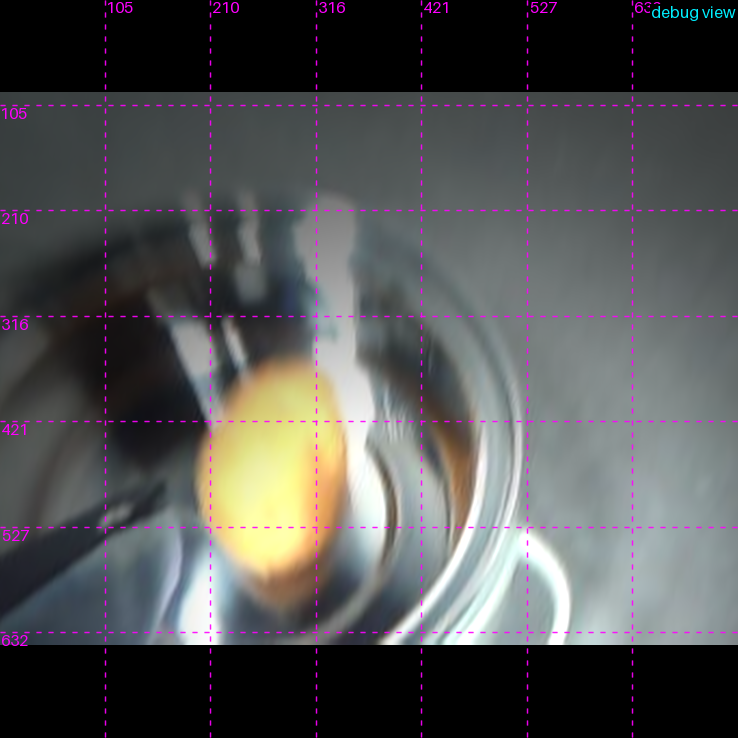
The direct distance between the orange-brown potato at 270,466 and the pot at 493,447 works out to 10 cm.
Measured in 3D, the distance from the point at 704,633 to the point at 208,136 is 44 cm.
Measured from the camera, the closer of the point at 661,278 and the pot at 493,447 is the pot at 493,447.
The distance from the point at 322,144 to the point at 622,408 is 27 cm.
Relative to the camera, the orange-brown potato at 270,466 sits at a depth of 43 cm.
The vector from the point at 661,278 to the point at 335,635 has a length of 29 cm.
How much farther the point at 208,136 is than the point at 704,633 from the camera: 18 cm.
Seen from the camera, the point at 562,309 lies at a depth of 59 cm.
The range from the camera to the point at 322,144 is 66 cm.
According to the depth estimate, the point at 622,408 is 55 cm from the camera.
